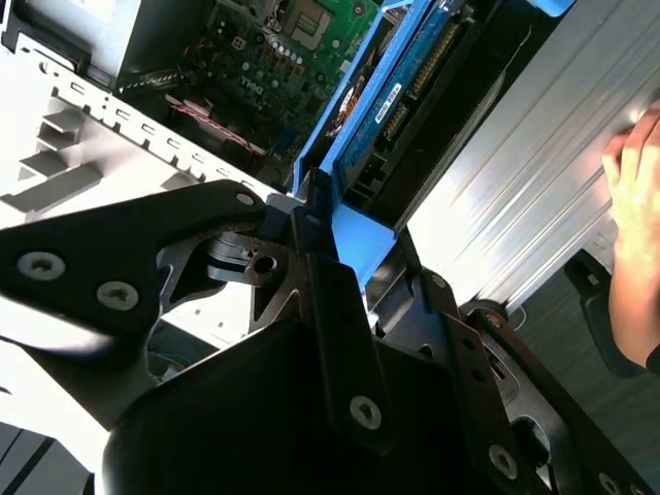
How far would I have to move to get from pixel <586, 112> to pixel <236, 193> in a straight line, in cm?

47.7 centimetres

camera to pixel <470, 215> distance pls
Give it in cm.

51.2 centimetres

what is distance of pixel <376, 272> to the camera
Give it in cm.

14.6 centimetres

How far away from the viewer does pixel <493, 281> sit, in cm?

55.3 centimetres

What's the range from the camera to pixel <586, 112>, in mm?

447 millimetres

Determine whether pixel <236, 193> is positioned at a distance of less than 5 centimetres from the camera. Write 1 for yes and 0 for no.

0

